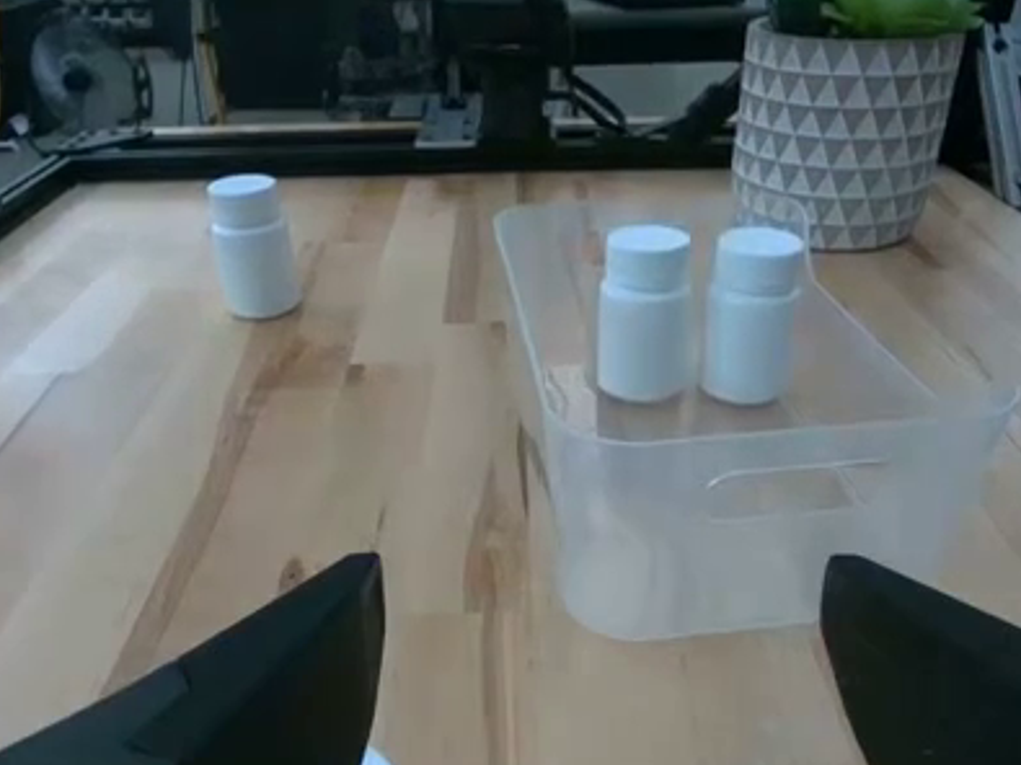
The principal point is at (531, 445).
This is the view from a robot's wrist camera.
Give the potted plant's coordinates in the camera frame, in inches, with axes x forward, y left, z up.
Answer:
(22.5, -8.9, 11.2)
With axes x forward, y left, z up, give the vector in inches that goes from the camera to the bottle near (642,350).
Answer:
(15.6, -2.0, 1.8)
